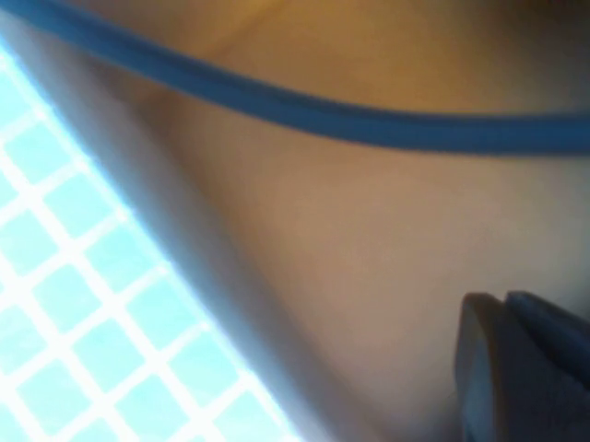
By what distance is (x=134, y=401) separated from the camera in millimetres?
363

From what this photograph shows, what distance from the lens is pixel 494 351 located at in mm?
85

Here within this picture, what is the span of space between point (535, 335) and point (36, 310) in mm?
346

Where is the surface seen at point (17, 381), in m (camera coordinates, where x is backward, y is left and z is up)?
(-0.360, 0.173, -0.099)

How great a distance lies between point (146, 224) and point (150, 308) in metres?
0.058

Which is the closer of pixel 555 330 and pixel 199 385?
pixel 555 330

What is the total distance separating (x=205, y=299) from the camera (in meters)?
0.381

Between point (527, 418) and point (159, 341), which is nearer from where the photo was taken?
point (527, 418)

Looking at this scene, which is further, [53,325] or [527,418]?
[53,325]

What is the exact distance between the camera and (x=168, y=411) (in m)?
0.364

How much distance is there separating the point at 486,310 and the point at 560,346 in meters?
0.015

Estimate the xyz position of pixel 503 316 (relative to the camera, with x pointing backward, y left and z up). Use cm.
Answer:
(-9.9, -3.8, -1.6)

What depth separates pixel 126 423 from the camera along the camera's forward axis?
1.181ft

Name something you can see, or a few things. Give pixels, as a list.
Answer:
- blue cable (304, 110)
- cardboard wall (369, 212)

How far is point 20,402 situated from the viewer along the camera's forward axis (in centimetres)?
35.7

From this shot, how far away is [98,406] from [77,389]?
0.057ft

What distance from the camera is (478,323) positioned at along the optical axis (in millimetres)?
98

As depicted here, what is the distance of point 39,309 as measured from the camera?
0.371 metres
